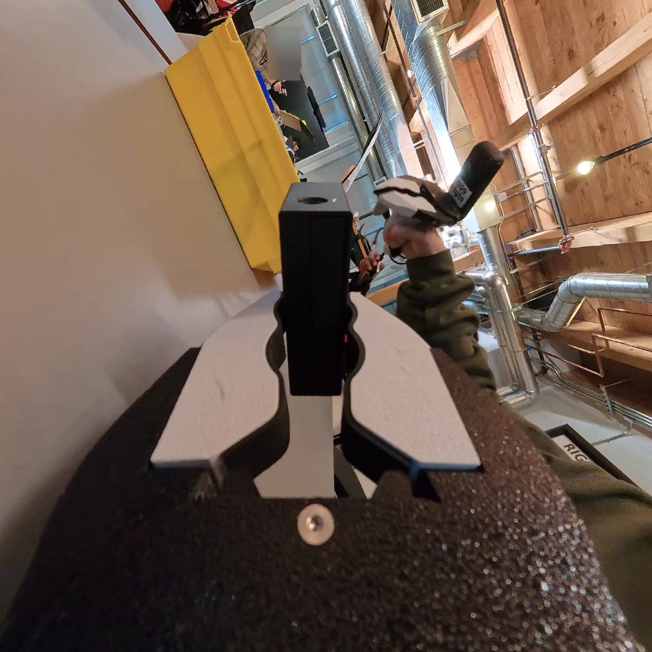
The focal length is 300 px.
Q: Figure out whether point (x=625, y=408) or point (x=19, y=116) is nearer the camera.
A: point (x=19, y=116)
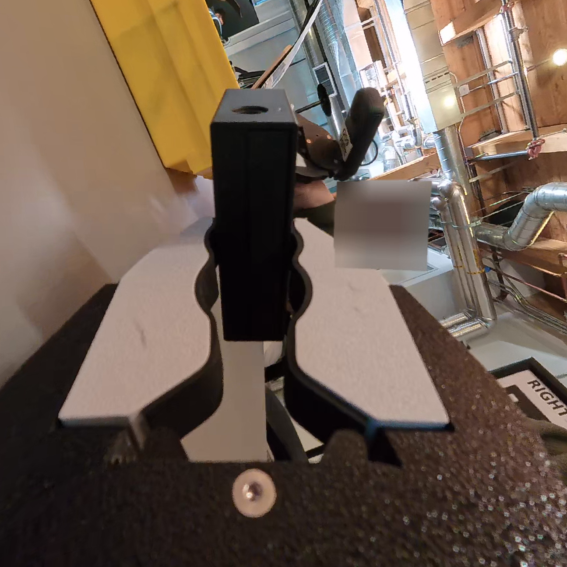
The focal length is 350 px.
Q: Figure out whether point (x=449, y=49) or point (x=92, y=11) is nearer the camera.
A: point (x=92, y=11)
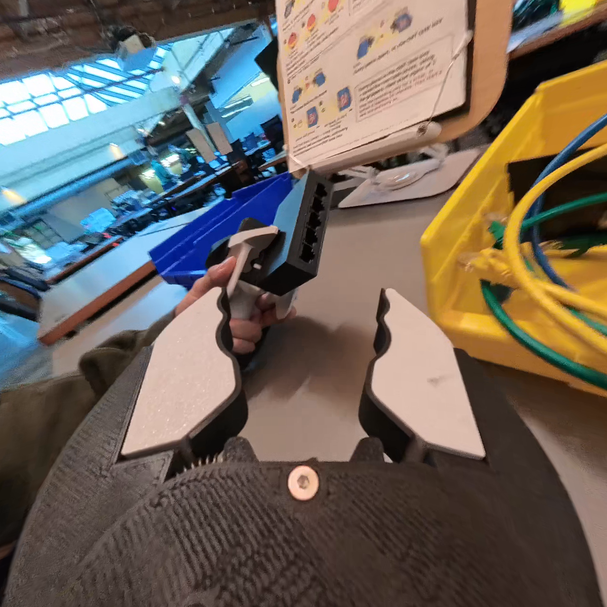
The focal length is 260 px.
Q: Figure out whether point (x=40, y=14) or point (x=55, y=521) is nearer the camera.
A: point (x=55, y=521)
